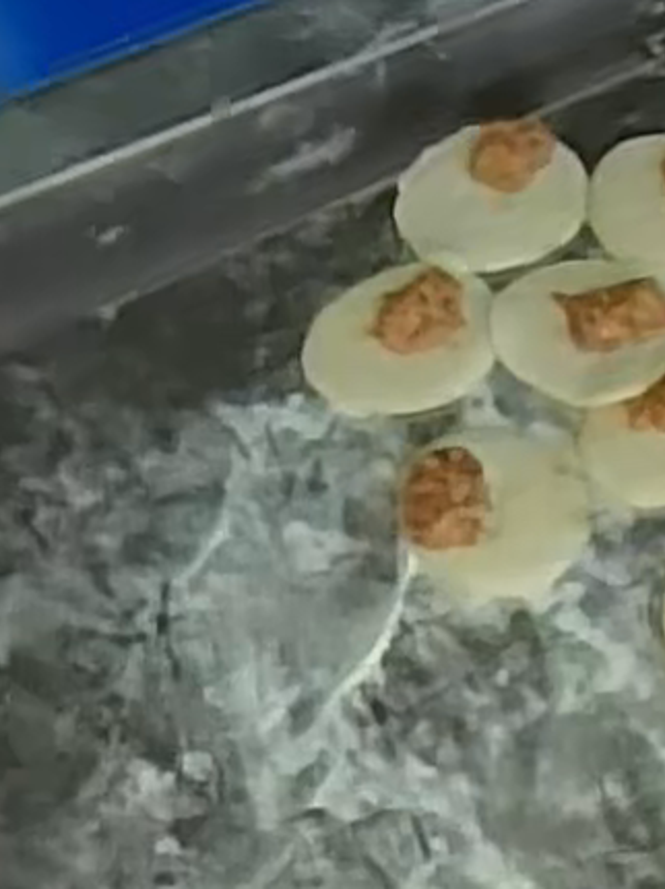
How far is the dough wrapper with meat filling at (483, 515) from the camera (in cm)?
71.3
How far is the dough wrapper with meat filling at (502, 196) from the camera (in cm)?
80.8
